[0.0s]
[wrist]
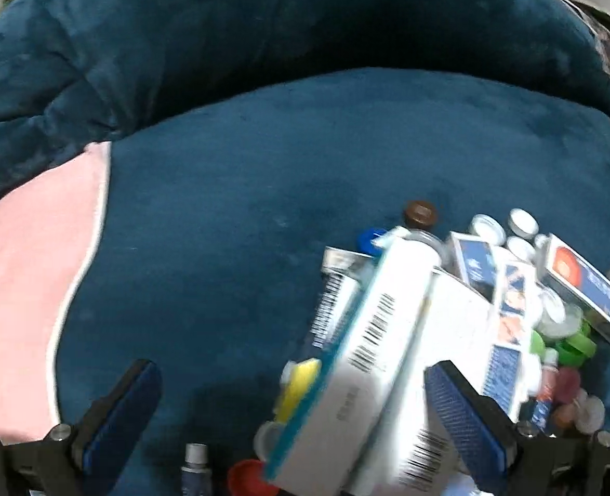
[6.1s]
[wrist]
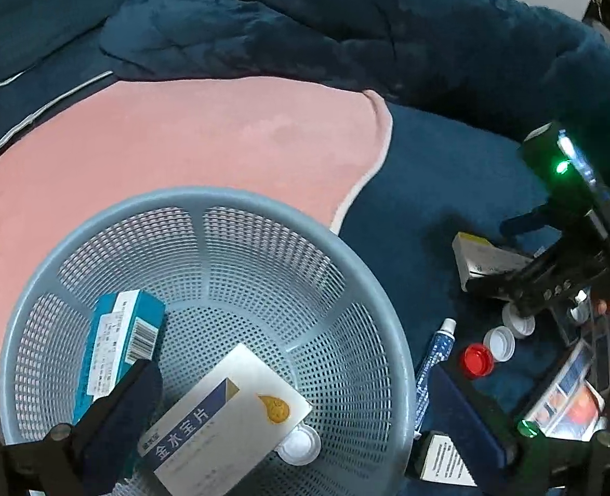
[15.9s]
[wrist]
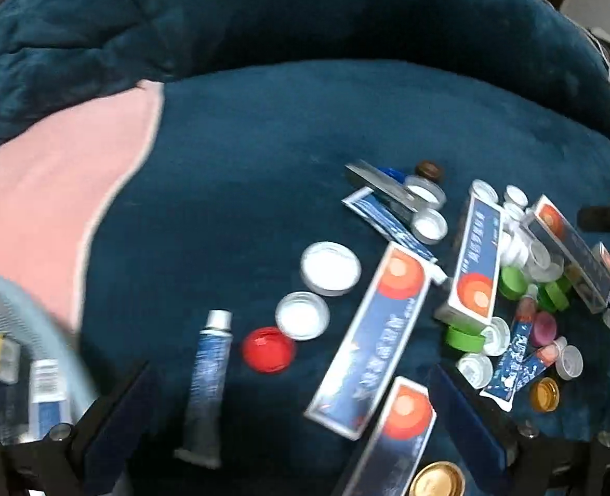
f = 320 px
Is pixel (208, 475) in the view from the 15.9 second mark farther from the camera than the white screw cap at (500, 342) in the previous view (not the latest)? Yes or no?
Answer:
No.
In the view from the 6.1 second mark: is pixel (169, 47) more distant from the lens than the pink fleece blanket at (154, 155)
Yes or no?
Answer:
Yes.
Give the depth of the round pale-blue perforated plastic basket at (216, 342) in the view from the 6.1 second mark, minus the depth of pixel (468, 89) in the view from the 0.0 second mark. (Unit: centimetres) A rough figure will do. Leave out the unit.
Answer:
-17
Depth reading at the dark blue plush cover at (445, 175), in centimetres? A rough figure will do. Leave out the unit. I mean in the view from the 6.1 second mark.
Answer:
34
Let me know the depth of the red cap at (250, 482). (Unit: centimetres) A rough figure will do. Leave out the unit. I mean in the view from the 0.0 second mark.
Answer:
14
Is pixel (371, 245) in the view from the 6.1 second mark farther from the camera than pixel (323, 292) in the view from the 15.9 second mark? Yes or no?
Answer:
Yes.
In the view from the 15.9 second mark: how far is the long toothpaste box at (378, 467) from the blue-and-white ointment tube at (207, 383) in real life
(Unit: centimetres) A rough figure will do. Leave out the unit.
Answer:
11
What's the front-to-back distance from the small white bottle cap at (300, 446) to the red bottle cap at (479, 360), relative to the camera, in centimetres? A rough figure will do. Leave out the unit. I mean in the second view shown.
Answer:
5
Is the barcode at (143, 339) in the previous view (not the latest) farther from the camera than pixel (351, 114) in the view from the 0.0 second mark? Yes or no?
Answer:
No.
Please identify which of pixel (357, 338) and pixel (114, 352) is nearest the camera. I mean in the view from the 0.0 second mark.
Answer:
pixel (357, 338)
